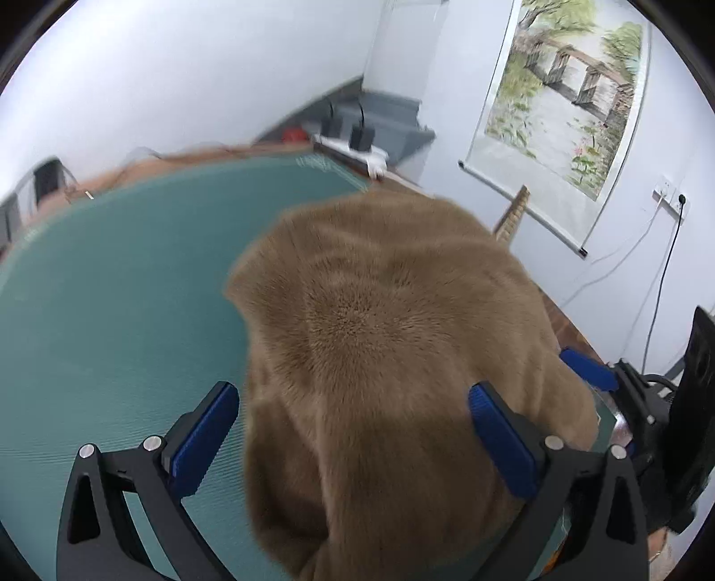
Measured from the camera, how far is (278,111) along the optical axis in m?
1.63

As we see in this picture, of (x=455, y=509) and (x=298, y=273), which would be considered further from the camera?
(x=298, y=273)

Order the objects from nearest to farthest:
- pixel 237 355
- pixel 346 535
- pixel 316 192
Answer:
1. pixel 346 535
2. pixel 237 355
3. pixel 316 192

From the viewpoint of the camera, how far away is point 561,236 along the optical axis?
0.94 m

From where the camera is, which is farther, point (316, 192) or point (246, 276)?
point (316, 192)

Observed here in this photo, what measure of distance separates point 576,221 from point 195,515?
138.5cm

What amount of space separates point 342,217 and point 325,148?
22.75 inches

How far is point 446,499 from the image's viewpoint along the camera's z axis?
83 millimetres

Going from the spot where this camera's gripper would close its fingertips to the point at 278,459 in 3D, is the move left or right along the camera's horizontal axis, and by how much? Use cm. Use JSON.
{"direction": "left", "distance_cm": 3.3}

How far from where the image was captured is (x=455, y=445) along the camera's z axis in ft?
0.32

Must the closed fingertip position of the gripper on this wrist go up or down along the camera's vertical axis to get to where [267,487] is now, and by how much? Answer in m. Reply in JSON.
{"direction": "down", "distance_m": 0.049}

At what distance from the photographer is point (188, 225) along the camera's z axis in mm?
316

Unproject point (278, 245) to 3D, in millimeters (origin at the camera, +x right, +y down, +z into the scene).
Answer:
(-45, -35, 161)

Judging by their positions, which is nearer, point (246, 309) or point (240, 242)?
point (246, 309)

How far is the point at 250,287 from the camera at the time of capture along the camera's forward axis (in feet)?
0.46

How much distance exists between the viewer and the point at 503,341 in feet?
0.45

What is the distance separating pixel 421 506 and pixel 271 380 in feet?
0.29

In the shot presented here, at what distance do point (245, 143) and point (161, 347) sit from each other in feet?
6.67

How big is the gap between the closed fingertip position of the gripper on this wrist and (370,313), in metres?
0.03

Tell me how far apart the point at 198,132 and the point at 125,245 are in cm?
176.8

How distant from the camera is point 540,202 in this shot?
38.60 inches

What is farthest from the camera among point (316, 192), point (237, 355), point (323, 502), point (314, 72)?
point (314, 72)

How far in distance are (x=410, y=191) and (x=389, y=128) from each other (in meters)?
1.18

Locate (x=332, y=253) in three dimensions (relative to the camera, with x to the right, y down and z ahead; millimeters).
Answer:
(-11, -29, 159)

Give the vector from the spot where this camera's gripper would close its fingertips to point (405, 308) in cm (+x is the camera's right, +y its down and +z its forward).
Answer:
(2.9, -3.2, 1.4)

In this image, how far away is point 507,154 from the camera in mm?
1039

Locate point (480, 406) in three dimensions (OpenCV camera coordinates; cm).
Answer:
(5.2, 4.1, 9.7)
